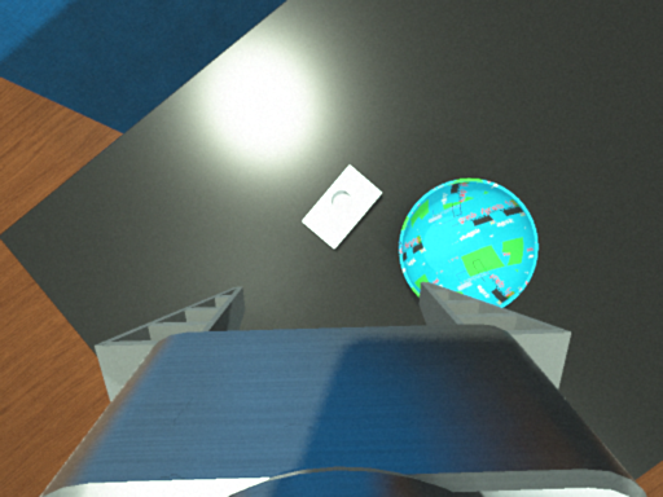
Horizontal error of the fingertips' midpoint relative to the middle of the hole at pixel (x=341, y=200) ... 0.055 m
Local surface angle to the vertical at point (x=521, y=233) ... 27°
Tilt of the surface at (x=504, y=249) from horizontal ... 47°
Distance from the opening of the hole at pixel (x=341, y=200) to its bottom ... 0.009 m
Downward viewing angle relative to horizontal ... 87°
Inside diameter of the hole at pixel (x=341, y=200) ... 0.020 m
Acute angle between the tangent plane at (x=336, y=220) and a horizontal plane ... 0°
